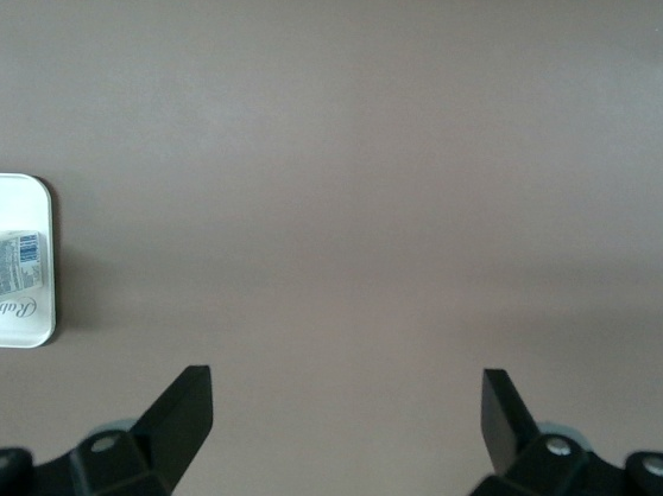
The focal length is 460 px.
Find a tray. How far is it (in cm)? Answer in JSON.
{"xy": [27, 330], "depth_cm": 58.0}
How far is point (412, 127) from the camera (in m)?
0.55
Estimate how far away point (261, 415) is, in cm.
59.3
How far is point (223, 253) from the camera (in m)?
0.57
